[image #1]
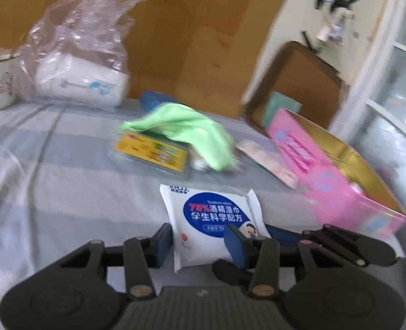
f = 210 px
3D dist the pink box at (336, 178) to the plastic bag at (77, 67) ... 40.5 cm
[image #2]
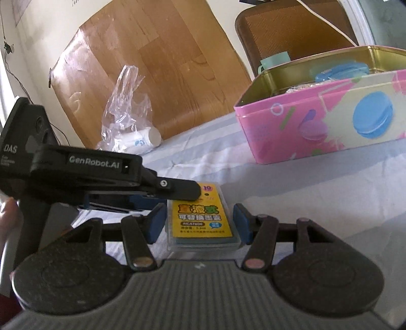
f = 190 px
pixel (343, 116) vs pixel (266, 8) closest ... pixel (343, 116)
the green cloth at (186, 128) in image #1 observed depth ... 25.5 cm
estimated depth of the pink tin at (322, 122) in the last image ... 14.5 cm
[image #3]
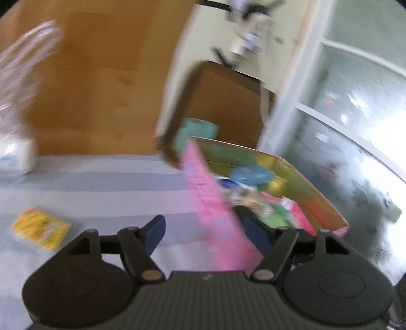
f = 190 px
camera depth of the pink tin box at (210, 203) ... 27.8 cm
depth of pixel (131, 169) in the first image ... 20.8 cm
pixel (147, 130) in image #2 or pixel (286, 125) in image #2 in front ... pixel (286, 125) in image #2
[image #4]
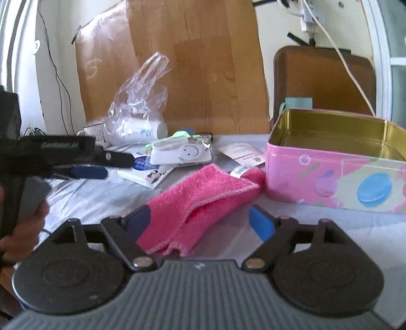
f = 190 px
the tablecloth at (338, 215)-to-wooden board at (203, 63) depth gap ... 35.7 cm
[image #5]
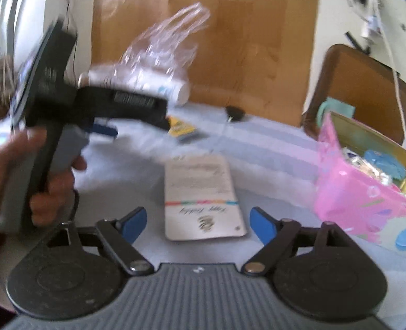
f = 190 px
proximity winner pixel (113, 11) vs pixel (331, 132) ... pixel (331, 132)
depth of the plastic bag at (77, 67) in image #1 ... 24.1 cm
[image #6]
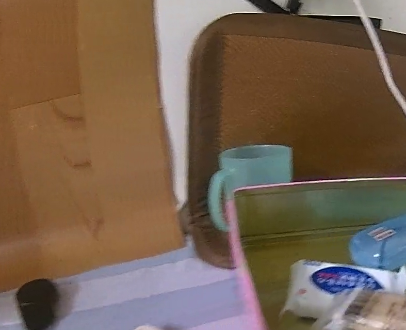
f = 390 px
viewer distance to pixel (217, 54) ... 42.0 cm
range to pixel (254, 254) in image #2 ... 6.1 cm
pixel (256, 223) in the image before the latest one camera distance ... 11.3 cm
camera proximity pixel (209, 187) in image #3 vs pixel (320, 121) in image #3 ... pixel (209, 187) in image #3
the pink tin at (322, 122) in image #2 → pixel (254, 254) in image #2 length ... 14.5 cm
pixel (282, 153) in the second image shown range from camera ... 18.5 cm
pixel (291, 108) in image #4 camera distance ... 42.1 cm
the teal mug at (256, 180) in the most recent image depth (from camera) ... 40.6 cm
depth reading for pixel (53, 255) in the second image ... 4.7 cm
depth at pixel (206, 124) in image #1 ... 26.2 cm
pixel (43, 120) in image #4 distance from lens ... 64.5 cm
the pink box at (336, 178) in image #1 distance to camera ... 24.5 cm
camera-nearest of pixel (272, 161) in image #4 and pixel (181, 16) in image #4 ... pixel (272, 161) in image #4
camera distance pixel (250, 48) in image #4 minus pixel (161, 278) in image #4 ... 42.2 cm
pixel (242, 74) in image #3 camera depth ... 49.3 cm
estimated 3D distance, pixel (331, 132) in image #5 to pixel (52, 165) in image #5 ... 34.0 cm
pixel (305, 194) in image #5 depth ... 21.3 cm
